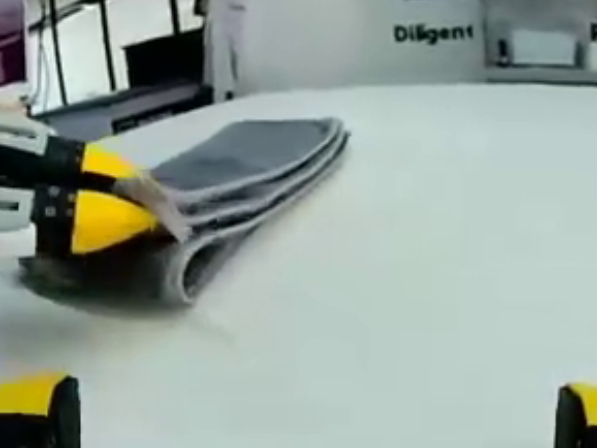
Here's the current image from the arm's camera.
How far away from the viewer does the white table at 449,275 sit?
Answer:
0.227 m
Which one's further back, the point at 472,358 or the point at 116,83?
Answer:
the point at 116,83
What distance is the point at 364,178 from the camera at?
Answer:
0.405 m
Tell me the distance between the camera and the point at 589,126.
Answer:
0.504 m
